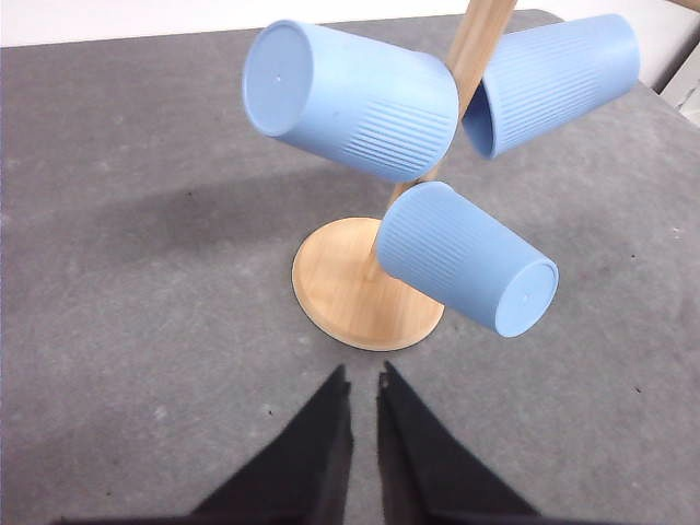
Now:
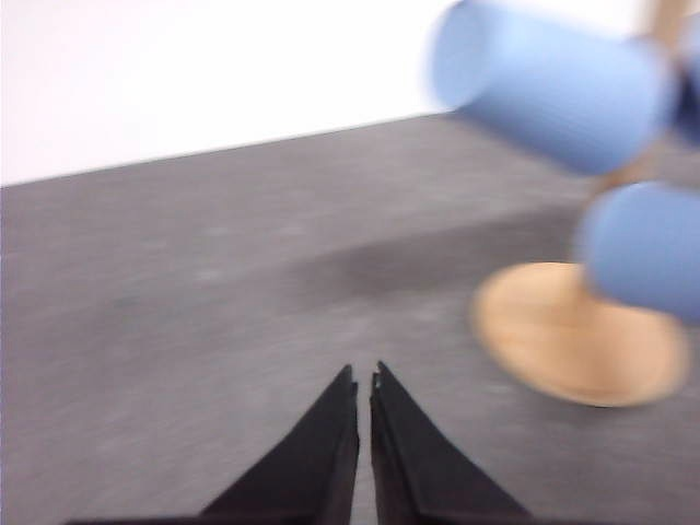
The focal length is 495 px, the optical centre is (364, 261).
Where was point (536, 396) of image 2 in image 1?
[333, 346]
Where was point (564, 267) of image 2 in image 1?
[375, 224]
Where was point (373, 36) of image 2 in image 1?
out of view
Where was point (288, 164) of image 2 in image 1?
[98, 77]
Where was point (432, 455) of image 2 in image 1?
on the gripper
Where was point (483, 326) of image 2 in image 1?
[296, 282]
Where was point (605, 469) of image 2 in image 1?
hidden
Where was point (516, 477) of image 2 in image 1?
hidden
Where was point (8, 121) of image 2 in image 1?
out of view
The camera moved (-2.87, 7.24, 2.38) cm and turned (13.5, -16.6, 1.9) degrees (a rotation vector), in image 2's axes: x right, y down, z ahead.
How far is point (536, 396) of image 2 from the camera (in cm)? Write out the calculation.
In image 1: (333, 346)
Lens distortion: small
With the camera's turn undone = (333, 346) rotated by (-13.5, 16.6, -1.9) degrees = (488, 477)
Shift in y = 477 - 396 = 81 px
Pixels from centre = 477 - 261 = 216 px
Depth = (focal length * move down - pixels from centre * move ahead) / shift = (495 * 7.24 - 216 * 2.38) / 81 = (3583.8 - 514.08) / 81 = 3069.72 / 81 = 37.9 cm
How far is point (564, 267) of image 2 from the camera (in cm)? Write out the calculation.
In image 1: (375, 224)
Lens distortion: small
With the camera's turn undone = (375, 224) rotated by (-13.5, 16.6, -1.9) degrees = (526, 340)
Shift in y = 340 - 267 = 73 px
Pixels from centre = 340 - 261 = 79 px
Depth = (focal length * move down - pixels from centre * move ahead) / shift = (495 * 7.24 - 79 * 2.38) / 73 = (3583.8 - 188.02) / 73 = 3395.78 / 73 = 46.5 cm
